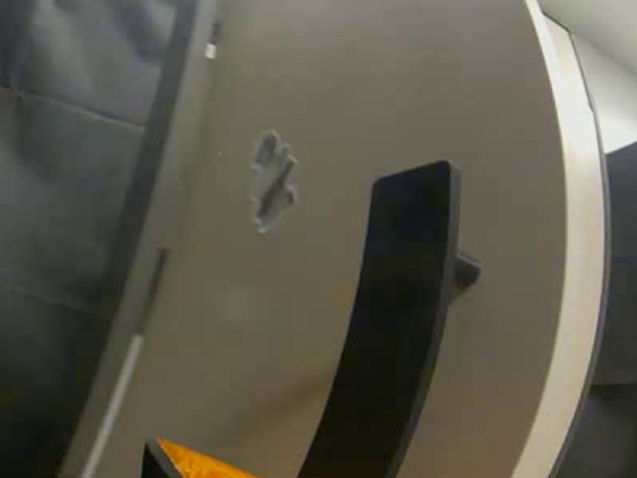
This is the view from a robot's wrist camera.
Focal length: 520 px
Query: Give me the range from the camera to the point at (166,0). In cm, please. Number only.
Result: 101.2
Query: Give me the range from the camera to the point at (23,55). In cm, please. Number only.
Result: 81.5
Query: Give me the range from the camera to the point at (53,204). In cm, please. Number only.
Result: 78.9
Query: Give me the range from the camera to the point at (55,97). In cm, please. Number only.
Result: 83.4
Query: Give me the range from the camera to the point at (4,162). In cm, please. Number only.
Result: 74.8
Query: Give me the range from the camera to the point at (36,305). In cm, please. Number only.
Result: 73.5
